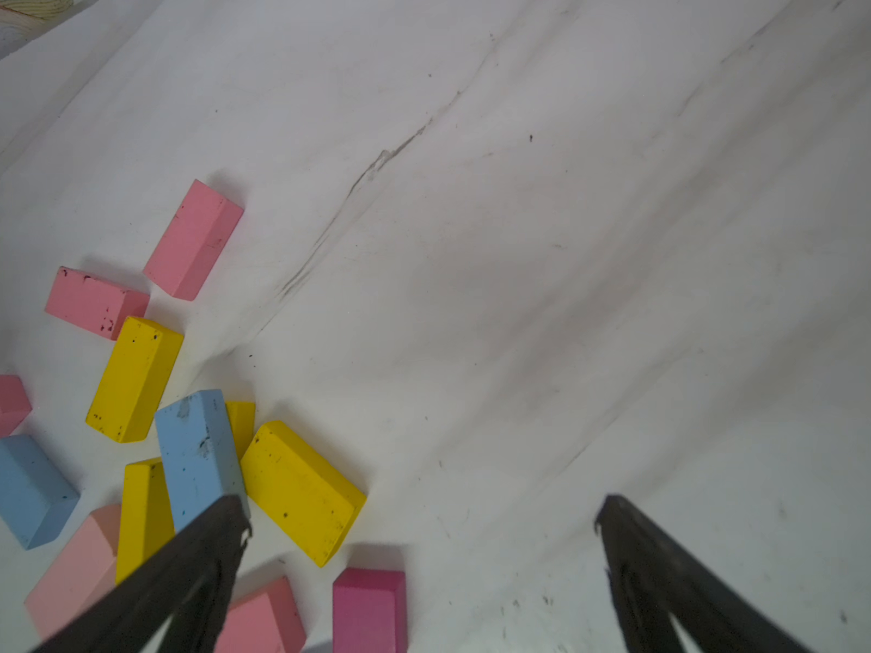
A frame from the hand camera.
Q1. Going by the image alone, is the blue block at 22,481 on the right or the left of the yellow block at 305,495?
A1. left

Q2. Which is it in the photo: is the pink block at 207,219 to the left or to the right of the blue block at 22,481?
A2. right

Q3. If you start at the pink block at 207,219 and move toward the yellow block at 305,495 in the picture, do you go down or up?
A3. down

